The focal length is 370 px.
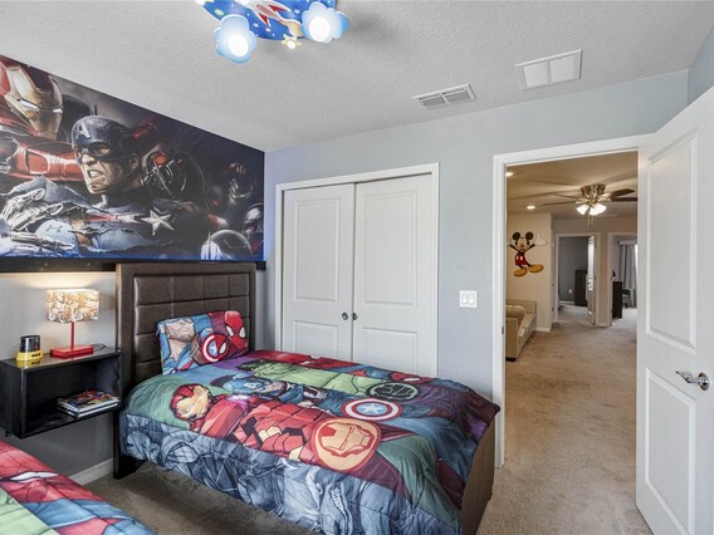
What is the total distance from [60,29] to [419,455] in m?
2.63

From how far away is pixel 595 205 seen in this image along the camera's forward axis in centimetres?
518

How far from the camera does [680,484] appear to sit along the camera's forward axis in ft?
5.46

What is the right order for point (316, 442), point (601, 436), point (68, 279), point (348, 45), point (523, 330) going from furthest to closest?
point (523, 330), point (601, 436), point (68, 279), point (348, 45), point (316, 442)

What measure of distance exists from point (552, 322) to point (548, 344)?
235cm

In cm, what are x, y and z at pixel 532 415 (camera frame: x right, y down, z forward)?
(168, 141, 348)

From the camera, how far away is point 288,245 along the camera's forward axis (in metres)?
3.68

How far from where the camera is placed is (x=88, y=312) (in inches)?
85.5

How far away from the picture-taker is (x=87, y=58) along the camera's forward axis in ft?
6.86

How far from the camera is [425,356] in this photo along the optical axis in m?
2.91

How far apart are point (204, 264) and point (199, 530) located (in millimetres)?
1839

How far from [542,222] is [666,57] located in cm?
613

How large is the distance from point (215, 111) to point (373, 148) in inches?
50.3

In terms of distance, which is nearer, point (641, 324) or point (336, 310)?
point (641, 324)

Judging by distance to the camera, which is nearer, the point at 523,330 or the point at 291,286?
the point at 291,286

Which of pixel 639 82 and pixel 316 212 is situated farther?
pixel 316 212

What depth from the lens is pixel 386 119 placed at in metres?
2.89

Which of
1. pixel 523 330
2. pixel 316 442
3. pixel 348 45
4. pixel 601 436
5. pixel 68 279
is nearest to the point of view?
pixel 316 442

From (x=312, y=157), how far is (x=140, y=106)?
141 cm

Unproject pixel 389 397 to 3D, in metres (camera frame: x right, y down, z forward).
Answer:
(0.18, 0.72, 2.03)

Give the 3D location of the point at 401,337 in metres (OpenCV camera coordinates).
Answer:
(0.37, 0.58, 3.05)

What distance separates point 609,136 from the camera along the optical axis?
90.1 inches

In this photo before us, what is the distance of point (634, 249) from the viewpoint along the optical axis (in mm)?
11925
